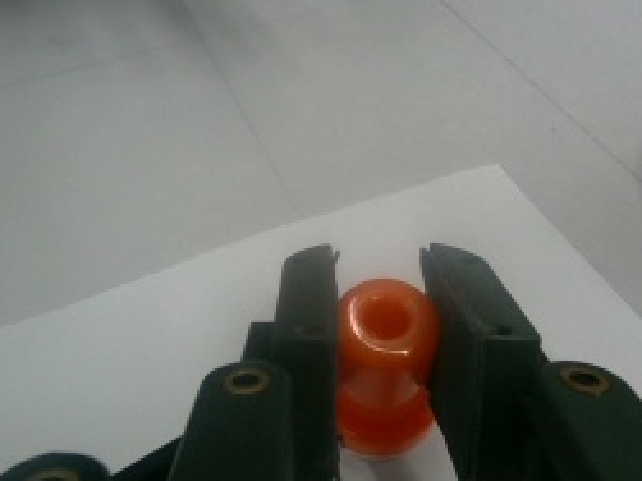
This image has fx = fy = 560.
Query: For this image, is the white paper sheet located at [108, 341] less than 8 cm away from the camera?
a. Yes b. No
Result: b
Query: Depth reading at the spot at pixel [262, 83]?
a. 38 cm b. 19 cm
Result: b
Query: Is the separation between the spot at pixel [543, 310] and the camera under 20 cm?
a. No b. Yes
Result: b
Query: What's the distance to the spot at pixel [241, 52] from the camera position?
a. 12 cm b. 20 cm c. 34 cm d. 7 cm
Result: b
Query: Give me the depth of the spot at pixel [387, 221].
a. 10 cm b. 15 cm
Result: b
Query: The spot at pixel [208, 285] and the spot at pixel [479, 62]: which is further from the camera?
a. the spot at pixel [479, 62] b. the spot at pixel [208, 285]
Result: a
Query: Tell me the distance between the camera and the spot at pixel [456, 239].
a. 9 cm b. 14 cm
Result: b
